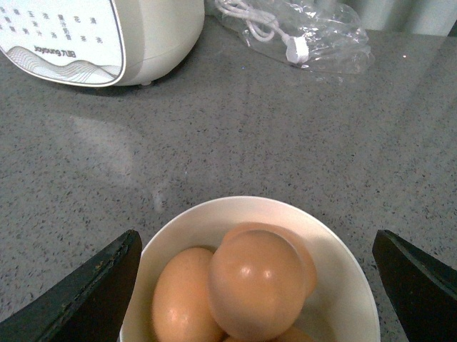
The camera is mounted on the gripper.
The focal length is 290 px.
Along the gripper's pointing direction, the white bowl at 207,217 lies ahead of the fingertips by 5.4 cm.
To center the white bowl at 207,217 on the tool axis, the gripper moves 2.1 cm to the left and 3.4 cm down.
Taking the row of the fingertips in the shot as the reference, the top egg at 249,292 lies below it.
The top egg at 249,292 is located 2.0 cm from the end effector's fingertips.
